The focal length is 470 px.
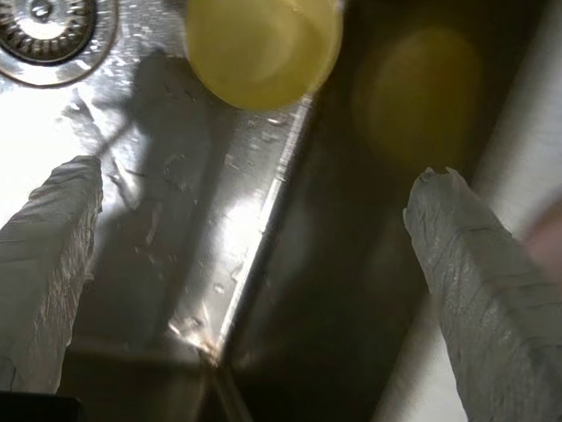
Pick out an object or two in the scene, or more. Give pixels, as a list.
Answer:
- drain strainer (35, 9)
- yellow bowl (262, 24)

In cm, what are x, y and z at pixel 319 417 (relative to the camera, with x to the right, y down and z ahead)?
(2.5, 14.0, 32.5)

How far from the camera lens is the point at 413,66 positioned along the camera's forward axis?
1.043 ft

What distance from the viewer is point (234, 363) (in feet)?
1.466

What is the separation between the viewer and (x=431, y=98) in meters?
0.300

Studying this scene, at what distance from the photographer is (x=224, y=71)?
37.4cm

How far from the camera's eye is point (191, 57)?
14.40 inches

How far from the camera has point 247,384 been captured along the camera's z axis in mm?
420

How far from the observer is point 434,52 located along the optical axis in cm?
30.3

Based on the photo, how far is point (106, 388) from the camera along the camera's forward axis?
38.5 cm
